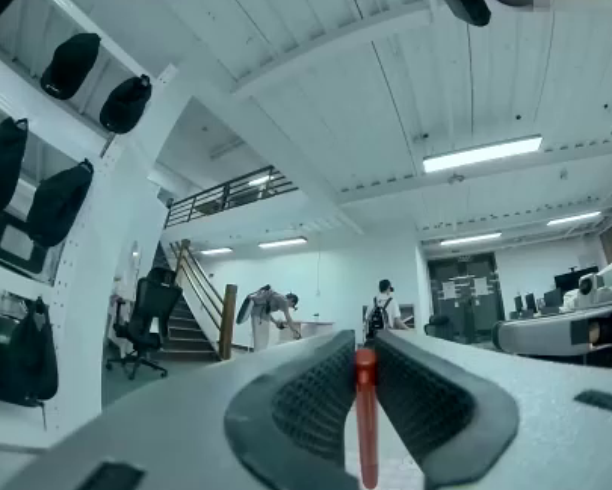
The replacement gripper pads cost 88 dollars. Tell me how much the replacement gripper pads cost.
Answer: 88 dollars
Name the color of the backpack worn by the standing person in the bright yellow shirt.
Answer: The shirt is white; the backpack is black.
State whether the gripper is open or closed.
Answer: The gripper is closed around a slim object.
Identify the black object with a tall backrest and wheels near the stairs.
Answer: It is an office chair.
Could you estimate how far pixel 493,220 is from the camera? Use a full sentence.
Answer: From where the picture was taken, pixel 493,220 is about 3.63 metres away.
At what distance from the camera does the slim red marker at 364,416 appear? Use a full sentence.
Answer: Relative to the camera, the slim red marker at 364,416 sits at a depth of 0.10 metres.
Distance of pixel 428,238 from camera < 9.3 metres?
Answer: yes
